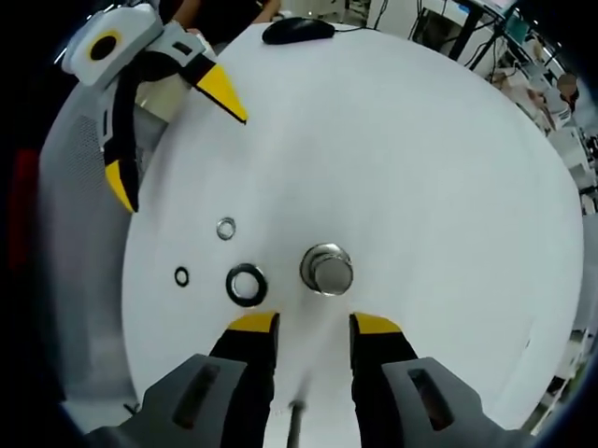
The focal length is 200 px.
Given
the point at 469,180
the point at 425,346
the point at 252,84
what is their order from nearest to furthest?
1. the point at 425,346
2. the point at 469,180
3. the point at 252,84

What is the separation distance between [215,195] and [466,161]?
0.27m

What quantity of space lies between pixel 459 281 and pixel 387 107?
0.19 meters

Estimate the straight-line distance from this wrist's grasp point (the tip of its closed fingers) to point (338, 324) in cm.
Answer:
3.3

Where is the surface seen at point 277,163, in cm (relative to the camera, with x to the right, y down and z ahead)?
(-2.4, -5.6, 16.5)

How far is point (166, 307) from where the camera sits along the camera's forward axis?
0.15 m

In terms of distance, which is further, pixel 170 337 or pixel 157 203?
pixel 157 203

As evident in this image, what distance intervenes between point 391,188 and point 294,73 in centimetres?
17.6

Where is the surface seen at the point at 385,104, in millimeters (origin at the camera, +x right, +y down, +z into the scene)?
(86, -134, 171)

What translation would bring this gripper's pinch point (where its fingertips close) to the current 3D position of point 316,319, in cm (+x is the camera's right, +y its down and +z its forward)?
(0.4, 1.1, 2.0)

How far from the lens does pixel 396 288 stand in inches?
5.72

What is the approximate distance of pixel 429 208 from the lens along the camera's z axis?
6.03 inches

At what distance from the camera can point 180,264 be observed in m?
0.16

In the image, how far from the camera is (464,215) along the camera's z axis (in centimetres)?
15.0

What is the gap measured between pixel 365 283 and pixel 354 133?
134 mm

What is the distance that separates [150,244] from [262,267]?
130 mm

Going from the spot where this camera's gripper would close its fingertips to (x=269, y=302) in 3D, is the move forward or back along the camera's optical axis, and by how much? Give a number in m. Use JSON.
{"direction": "forward", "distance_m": 0.023}

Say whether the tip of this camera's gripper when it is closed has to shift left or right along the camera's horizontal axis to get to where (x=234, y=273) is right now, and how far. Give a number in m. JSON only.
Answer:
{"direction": "left", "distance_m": 0.062}

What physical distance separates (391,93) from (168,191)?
26.7cm

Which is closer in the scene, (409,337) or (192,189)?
(409,337)

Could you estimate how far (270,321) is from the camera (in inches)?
3.68

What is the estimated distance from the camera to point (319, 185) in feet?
0.53

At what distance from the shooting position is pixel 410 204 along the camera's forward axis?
155 mm

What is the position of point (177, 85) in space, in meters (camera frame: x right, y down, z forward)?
(-0.201, -0.225, 0.201)

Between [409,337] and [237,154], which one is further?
[237,154]

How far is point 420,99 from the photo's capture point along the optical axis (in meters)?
0.17

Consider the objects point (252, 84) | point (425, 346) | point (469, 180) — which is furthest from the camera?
point (252, 84)
